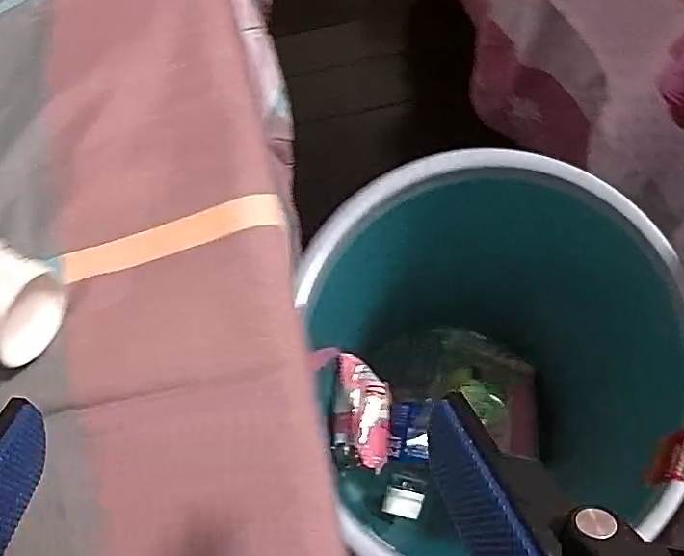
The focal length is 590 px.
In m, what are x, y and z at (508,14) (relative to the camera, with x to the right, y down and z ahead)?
(0.162, -0.239, 0.499)

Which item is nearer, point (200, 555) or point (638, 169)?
point (200, 555)

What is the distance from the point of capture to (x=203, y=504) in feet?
0.671

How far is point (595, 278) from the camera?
349 mm

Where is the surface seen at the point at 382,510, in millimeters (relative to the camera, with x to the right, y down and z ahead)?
(37, 183, 446)

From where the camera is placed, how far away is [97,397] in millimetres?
218

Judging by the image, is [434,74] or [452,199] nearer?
[452,199]

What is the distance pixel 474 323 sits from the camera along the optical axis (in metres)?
0.464

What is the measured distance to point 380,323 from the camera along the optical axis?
0.447 m

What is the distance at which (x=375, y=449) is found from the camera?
0.398 meters

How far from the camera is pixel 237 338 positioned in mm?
228

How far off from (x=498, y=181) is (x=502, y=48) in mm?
277

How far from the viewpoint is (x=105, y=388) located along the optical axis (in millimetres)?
220

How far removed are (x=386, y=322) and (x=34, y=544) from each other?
12.13 inches

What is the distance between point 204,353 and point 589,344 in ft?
0.925

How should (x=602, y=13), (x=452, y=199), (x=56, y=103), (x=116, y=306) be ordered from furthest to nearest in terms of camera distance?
1. (x=602, y=13)
2. (x=452, y=199)
3. (x=56, y=103)
4. (x=116, y=306)

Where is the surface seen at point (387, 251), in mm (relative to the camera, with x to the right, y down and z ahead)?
(28, -16, 358)

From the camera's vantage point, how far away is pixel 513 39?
510 millimetres

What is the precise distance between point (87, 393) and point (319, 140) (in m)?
0.719

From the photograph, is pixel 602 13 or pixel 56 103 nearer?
pixel 56 103

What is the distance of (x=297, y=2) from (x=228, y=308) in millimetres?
915

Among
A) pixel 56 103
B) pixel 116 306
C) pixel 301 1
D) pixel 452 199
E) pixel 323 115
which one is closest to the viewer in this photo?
pixel 116 306

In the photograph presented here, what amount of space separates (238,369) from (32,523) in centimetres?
10.6
